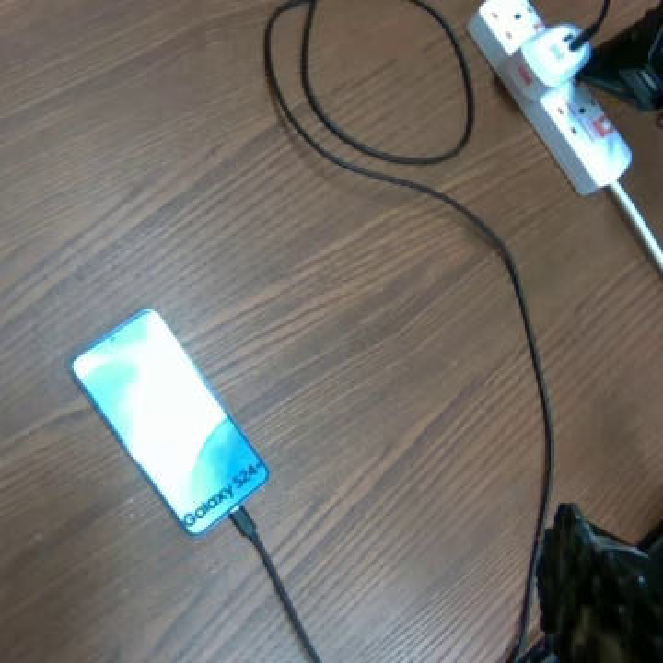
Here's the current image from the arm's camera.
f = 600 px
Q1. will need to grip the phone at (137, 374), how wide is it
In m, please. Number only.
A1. 0.075

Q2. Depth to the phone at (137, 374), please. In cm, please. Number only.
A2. 44.3

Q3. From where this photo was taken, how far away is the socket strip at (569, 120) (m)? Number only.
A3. 0.559

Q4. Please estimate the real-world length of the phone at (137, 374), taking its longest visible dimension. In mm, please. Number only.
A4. 158

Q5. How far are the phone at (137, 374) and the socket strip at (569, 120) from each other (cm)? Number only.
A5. 46.0

